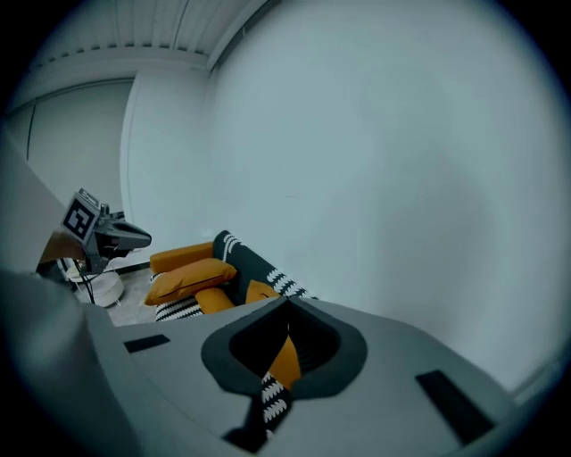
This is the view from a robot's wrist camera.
**Question:** Say whether pixel 333,169 sits closer to the lens than pixel 256,235 does. Reply YES or NO.
**Answer:** YES

**Question:** Quick one: depth of pixel 221,294 (mm)?
**Answer:** 639

**Question:** what depth is pixel 402,255 at
(in mm)
**Answer:** 264

**Question:** Need the closer of pixel 334,116 and pixel 169,180 to the camera.
**Answer:** pixel 334,116

**Question:** How far off is pixel 381,266 from whoever took this picture (mm)?
**Answer:** 306

**Question:** How much is the distance from pixel 221,294 to pixel 381,266 (mm)?
**Answer:** 732

